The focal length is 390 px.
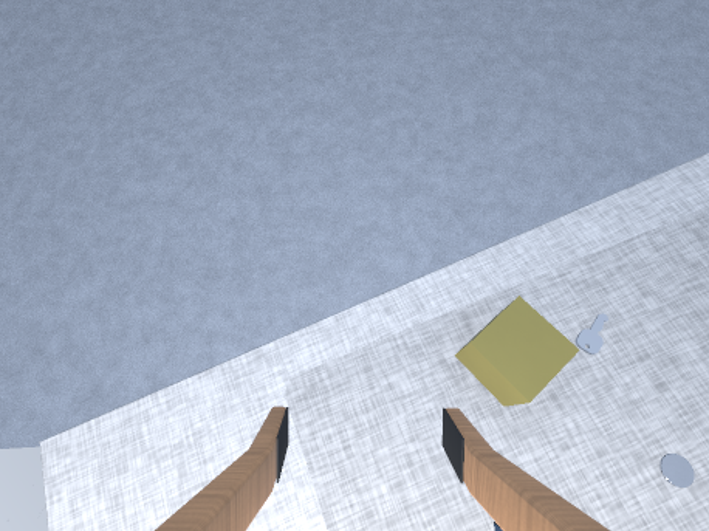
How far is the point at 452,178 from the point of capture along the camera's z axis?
4.964ft

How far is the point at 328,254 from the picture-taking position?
1.403m

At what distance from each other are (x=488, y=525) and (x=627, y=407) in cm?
14.9

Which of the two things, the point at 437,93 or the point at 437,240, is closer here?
the point at 437,240

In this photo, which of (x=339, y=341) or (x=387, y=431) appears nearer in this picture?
(x=387, y=431)

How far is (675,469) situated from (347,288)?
3.558 feet

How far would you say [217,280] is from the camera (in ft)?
4.514

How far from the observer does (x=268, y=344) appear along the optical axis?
352 mm

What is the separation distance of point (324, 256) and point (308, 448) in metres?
1.102

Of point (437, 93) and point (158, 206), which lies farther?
point (437, 93)

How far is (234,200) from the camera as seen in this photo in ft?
4.938

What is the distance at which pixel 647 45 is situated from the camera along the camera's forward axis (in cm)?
175.3

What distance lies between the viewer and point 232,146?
1609mm

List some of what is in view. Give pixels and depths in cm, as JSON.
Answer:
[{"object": "coin", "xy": [677, 471], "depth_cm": 30.3}, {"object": "block", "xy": [517, 353], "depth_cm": 28.8}, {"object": "key", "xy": [592, 336], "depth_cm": 34.3}]

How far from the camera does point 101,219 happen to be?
1.491 metres

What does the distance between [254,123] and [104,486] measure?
1.577 metres

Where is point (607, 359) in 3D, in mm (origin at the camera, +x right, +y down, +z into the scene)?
(217, 81, 338)

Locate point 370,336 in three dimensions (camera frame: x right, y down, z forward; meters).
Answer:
(0.014, 0.065, 0.352)
